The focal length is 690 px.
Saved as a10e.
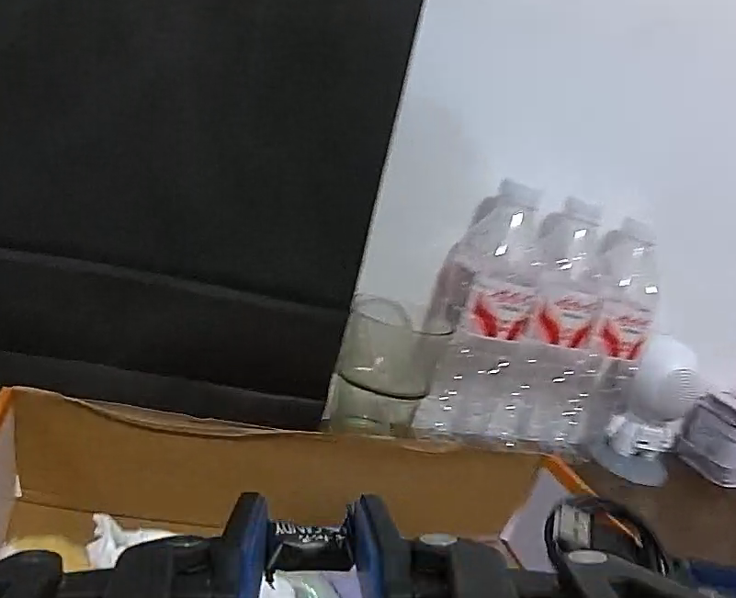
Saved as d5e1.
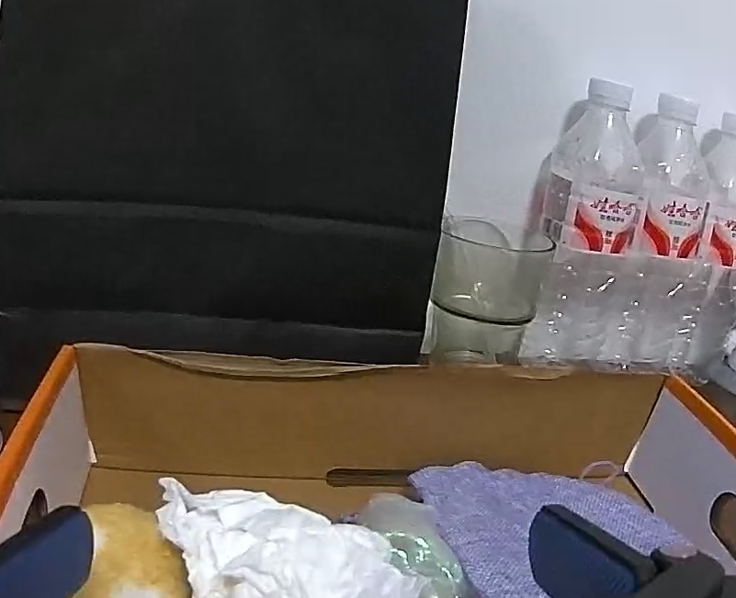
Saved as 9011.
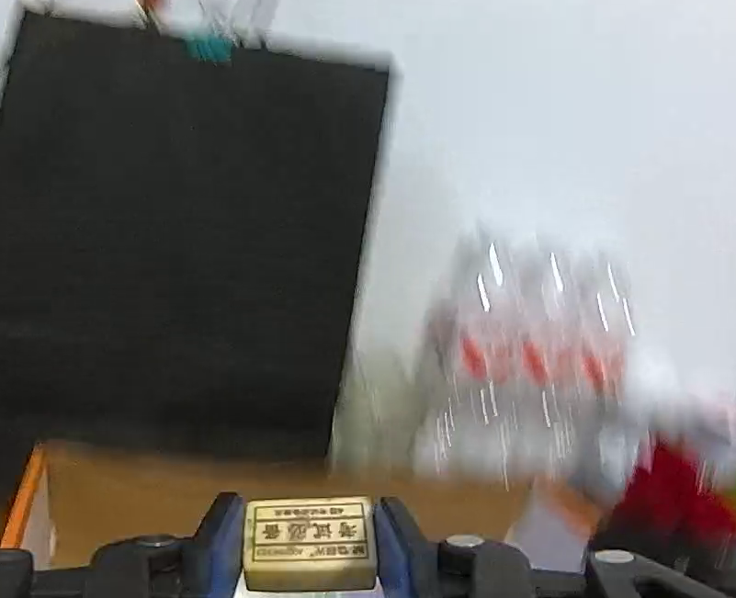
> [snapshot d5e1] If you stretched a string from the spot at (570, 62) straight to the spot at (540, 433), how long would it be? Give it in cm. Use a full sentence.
The distance of the spot at (570, 62) from the spot at (540, 433) is about 28.3 centimeters.
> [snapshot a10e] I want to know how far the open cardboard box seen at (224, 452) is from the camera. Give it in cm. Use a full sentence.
The depth of the open cardboard box seen at (224, 452) is 36.4 centimeters.
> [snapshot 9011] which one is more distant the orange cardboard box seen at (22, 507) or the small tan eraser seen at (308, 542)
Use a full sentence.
Comparing the small tan eraser seen at (308, 542) and the orange cardboard box seen at (22, 507), the more distant object is the orange cardboard box.
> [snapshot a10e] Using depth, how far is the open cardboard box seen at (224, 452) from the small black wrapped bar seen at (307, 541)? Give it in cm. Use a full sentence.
The actual distance between the open cardboard box seen at (224, 452) and the small black wrapped bar seen at (307, 541) is close to 24.5 centimeters.
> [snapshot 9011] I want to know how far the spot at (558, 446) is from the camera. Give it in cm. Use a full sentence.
The scene depth at the spot at (558, 446) is 63.7 centimeters.
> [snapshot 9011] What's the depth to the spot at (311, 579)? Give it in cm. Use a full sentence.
Relative to the camera, the spot at (311, 579) sits at a depth of 13.0 centimeters.
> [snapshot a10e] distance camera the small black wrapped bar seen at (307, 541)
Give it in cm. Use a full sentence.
From the lens, the small black wrapped bar seen at (307, 541) is about 13.1 centimeters away.
